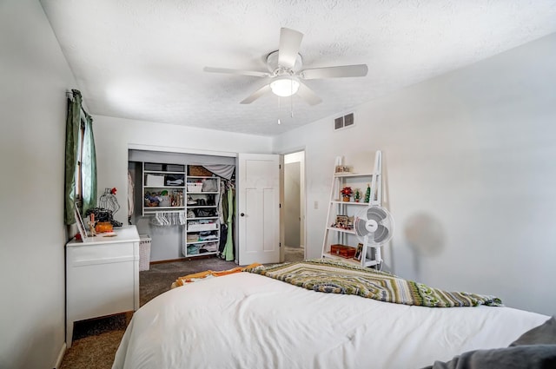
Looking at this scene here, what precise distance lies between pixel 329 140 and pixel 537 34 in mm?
2201

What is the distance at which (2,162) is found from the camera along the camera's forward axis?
3.50ft

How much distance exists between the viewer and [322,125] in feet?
12.5

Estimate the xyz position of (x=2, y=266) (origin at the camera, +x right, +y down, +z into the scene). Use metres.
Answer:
(-1.14, 0.34, 1.07)

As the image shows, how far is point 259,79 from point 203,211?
128 inches

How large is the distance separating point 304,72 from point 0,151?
66.1 inches

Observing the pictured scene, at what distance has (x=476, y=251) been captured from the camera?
215 cm

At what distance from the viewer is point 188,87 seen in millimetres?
2615

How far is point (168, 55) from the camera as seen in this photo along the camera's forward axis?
201 centimetres

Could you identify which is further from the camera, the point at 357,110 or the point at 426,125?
the point at 357,110

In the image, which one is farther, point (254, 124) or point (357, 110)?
point (254, 124)

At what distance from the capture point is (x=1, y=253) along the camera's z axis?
3.48 ft

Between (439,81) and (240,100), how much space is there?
2026mm

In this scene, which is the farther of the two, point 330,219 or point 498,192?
point 330,219

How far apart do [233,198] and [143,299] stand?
2274 mm

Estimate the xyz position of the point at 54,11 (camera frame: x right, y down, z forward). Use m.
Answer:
(-1.32, -1.02, 1.53)

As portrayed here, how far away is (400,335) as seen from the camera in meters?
1.04

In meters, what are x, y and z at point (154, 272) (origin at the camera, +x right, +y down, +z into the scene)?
(-1.95, 1.38, 4.08)

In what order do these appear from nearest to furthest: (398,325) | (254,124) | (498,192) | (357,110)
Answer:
(398,325)
(498,192)
(357,110)
(254,124)

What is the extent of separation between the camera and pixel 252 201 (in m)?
4.48

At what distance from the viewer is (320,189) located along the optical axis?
12.6 feet

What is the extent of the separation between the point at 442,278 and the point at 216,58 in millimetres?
2731

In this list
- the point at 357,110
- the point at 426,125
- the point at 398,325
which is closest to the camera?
the point at 398,325
